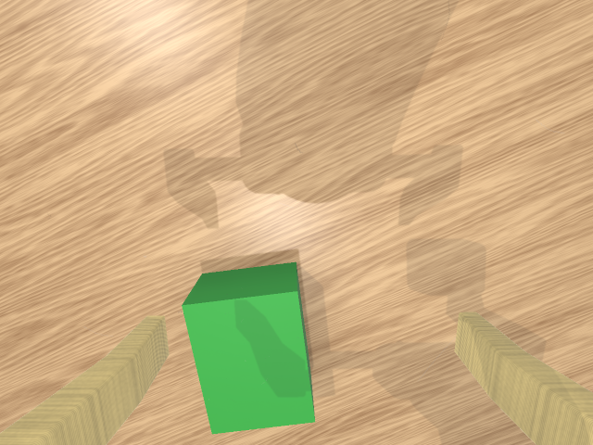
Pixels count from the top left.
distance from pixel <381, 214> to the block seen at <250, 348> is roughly 10.2 cm
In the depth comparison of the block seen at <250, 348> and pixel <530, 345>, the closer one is the block seen at <250, 348>.
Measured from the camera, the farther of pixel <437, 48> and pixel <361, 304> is pixel <361, 304>.
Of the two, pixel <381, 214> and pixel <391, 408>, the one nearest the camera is pixel <381, 214>.
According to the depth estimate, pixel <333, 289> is 20.2 cm from the camera.
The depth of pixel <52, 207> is 18.6 cm.
